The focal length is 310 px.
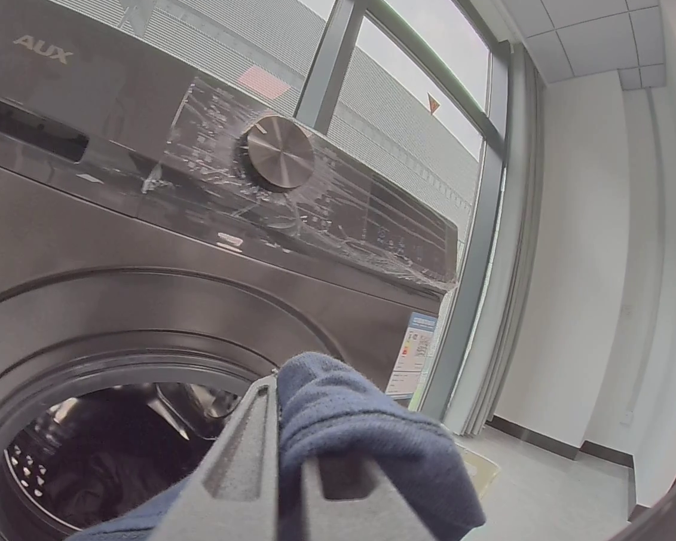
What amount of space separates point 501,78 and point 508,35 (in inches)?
16.20

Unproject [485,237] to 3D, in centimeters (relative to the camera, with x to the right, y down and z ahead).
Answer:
(98.2, -19.7, 200.7)

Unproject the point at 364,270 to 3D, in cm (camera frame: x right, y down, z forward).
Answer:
(2.6, 0.0, 30.1)

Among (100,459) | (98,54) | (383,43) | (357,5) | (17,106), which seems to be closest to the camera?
(17,106)

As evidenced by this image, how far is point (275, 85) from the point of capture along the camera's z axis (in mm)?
1016

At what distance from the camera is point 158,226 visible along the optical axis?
0.181 m

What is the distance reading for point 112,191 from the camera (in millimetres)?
157

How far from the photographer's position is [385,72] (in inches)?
52.33

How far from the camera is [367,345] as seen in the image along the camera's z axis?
0.328m

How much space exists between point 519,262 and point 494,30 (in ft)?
5.929

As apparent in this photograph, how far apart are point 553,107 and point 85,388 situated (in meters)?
3.274

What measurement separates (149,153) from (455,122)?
204.2cm

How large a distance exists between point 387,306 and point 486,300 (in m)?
1.883

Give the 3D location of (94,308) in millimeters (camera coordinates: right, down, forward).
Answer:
(-159, 32, 169)

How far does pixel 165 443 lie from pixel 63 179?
17.04 inches

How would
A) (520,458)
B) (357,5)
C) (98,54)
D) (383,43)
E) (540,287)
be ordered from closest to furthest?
(98,54) → (357,5) → (383,43) → (520,458) → (540,287)

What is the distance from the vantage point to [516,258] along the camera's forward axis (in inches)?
75.92

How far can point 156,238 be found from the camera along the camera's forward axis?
0.182 meters

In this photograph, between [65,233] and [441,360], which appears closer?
[65,233]

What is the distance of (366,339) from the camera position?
0.325 meters

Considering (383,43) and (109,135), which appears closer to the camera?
(109,135)

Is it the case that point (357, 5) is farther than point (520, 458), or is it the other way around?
point (520, 458)

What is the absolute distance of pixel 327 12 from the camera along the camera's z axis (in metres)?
1.097
